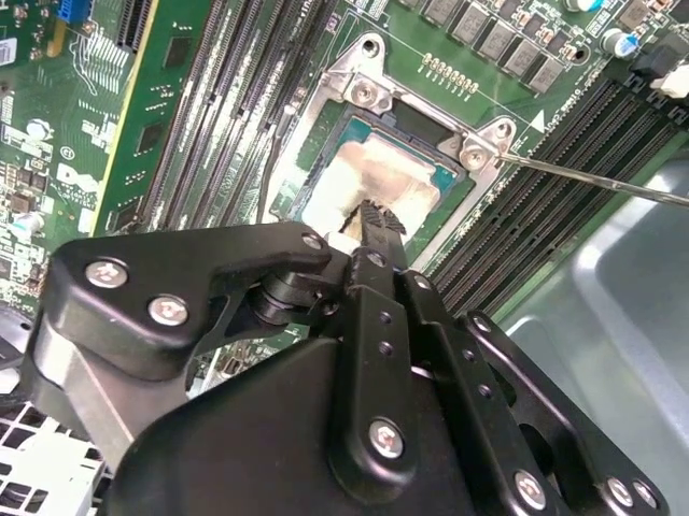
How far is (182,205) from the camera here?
171 mm

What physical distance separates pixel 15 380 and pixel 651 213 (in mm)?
330

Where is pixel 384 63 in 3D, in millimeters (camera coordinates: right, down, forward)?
(14, -64, 141)

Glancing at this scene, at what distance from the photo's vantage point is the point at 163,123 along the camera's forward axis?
142 mm

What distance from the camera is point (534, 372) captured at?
0.108 meters

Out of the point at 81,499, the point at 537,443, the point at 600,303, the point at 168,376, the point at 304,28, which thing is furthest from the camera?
the point at 81,499

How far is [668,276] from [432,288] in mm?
89

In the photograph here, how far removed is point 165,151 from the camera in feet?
0.508

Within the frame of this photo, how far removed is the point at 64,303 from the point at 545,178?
0.525ft

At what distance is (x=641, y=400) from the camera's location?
136 mm

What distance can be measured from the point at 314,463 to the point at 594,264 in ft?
0.527

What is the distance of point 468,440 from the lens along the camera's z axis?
74mm

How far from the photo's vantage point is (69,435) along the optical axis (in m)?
0.240

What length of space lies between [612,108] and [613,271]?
6.3 centimetres

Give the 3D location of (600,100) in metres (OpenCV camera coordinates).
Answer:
(0.087, -0.053, 0.143)

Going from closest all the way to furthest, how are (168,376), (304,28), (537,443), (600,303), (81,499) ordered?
(168,376)
(537,443)
(304,28)
(600,303)
(81,499)

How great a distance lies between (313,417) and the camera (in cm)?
6.8

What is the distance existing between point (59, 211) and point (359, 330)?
0.156 m

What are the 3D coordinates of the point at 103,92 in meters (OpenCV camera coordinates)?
(-0.084, -0.057, 0.148)

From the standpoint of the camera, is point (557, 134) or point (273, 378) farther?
point (557, 134)

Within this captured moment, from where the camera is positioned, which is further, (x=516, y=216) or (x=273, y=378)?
(x=516, y=216)

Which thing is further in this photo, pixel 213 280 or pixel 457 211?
pixel 457 211

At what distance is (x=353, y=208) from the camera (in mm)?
165
